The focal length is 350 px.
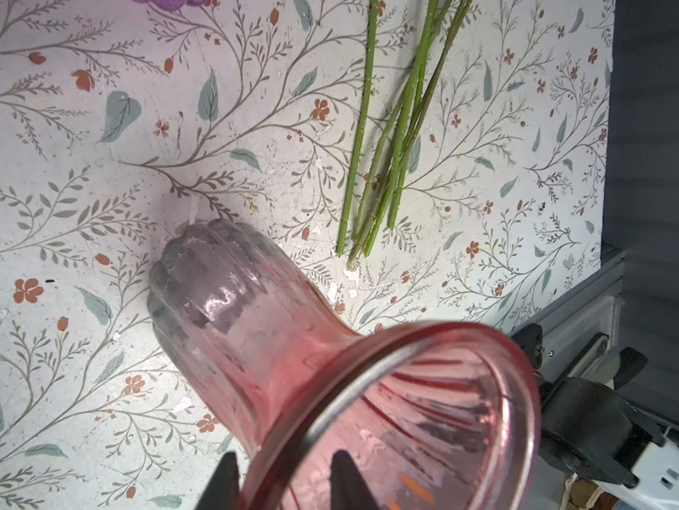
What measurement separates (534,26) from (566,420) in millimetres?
375

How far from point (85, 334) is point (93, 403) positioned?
0.052 meters

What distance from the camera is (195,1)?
0.214 m

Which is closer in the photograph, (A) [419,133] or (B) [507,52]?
(A) [419,133]

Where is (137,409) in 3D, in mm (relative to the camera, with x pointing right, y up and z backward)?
(-159, -114, -246)

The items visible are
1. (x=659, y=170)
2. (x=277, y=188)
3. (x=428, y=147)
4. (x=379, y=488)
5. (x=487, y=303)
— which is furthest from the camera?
(x=659, y=170)

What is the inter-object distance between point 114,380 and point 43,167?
0.481 feet

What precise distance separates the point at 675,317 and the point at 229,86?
699 mm

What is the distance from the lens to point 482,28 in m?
0.366

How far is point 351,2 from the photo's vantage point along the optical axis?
0.286 meters

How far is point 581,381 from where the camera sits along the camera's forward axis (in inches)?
15.85

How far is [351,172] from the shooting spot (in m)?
0.312

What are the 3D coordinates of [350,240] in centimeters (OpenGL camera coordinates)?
(0.8, 1.1, -32.9)

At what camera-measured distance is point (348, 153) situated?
311 millimetres

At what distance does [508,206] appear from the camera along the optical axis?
1.453ft

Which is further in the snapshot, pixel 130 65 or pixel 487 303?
pixel 487 303

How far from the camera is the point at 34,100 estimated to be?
0.601 feet

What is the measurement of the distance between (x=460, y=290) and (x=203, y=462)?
1.057 ft

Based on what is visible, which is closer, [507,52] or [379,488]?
[379,488]

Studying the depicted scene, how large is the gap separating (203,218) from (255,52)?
0.388 feet

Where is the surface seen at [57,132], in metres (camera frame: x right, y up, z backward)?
(-0.173, 0.071, -0.192)

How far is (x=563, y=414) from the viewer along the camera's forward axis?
0.384m

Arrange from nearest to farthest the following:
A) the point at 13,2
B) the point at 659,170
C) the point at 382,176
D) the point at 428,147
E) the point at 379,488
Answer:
the point at 379,488 → the point at 13,2 → the point at 382,176 → the point at 428,147 → the point at 659,170
